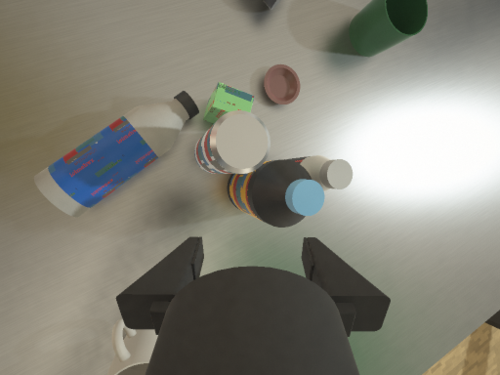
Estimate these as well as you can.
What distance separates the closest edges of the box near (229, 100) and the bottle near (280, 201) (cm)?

Roughly 5 centimeters.

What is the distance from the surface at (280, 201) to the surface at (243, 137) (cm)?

Roughly 6 centimeters.

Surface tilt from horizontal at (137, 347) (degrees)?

Roughly 87°.

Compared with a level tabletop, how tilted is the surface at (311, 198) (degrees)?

Roughly 0°.

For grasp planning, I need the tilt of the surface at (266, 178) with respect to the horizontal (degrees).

Roughly 56°.

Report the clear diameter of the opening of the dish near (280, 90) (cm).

Roughly 4 centimeters.

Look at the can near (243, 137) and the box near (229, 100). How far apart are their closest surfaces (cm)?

Roughly 1 centimeter.

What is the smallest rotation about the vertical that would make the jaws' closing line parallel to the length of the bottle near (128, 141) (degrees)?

Roughly 38°.

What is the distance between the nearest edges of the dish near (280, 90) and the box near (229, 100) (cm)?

Roughly 4 centimeters.

